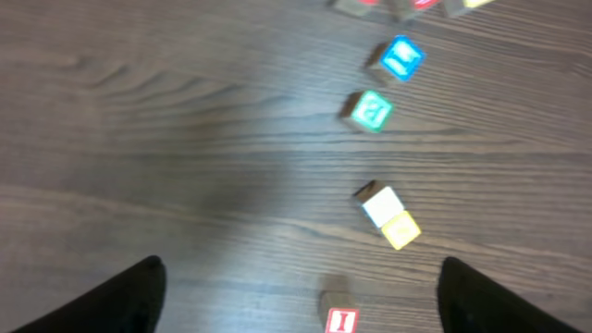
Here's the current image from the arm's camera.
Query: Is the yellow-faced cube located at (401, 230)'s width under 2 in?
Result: yes
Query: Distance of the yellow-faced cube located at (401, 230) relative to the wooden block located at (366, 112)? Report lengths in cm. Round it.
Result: about 12 cm
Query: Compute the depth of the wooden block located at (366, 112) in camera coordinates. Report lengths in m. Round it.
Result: about 0.26 m
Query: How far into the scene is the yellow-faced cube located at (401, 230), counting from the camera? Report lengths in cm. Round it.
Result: about 29 cm
